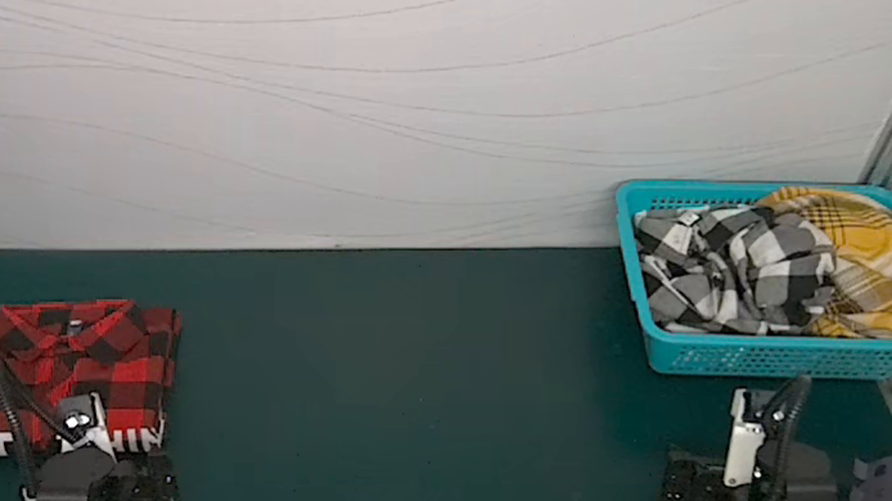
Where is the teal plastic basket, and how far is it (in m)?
(803, 279), 1.044 m
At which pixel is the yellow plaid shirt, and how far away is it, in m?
(882, 285), 1.069 m
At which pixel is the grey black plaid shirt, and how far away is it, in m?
(755, 269), 1.091 m
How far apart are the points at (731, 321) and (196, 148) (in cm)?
66.5
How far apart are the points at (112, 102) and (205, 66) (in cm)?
12.0
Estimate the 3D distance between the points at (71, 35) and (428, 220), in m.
0.506
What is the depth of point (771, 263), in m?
1.073
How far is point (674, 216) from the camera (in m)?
1.191
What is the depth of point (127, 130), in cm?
113.2
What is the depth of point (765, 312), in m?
1.076
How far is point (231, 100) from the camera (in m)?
1.095
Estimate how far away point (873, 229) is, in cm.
110.6
